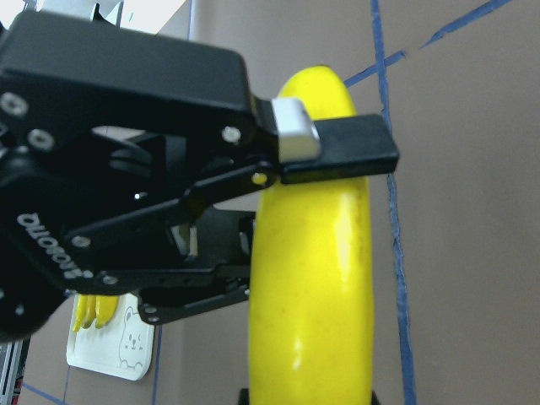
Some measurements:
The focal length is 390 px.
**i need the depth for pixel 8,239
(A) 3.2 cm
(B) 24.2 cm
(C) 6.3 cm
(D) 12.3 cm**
D

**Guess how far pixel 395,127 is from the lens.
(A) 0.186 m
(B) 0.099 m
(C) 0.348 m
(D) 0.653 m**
C

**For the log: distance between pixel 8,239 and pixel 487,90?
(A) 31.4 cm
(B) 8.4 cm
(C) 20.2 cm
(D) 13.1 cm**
A

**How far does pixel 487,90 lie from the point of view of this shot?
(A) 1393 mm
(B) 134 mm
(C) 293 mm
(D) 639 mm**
C

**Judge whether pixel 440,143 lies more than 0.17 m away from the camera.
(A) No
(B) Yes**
B

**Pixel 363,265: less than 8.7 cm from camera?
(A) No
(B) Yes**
A

